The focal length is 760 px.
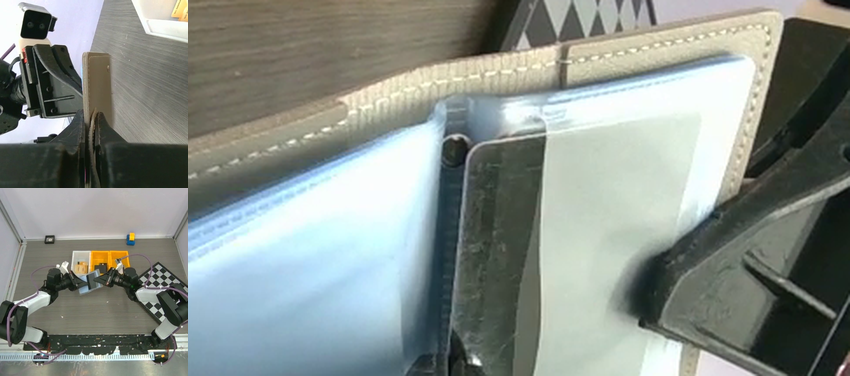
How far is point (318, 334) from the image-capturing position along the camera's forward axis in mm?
115

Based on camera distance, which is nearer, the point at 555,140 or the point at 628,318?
the point at 555,140

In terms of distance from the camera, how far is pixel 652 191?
0.521ft

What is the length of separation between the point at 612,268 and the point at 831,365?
3.20 inches

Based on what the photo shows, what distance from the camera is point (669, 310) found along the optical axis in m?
0.169

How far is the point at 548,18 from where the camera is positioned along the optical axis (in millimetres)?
469

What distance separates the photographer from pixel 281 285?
0.352 ft

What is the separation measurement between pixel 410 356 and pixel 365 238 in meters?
0.029

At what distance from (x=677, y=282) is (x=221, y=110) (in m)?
0.171

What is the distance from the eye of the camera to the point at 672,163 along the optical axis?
6.26 inches

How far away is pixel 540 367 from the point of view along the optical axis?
160mm

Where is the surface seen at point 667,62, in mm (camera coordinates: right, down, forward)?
(28, -24, 151)

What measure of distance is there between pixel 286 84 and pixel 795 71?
0.178m

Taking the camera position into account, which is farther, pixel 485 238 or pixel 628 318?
pixel 628 318

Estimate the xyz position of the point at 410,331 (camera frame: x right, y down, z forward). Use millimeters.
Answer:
(-20, 26, 132)

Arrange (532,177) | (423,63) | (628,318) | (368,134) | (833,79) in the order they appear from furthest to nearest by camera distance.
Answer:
1. (423,63)
2. (833,79)
3. (628,318)
4. (532,177)
5. (368,134)

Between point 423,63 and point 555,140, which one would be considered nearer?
point 555,140

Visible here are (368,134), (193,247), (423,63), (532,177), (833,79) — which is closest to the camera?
(193,247)

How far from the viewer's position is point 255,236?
0.102 metres

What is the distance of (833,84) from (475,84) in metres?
0.133

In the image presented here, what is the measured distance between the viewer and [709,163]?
167mm

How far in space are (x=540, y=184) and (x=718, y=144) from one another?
0.048m

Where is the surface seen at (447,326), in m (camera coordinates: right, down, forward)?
(-0.014, 0.026, 0.138)
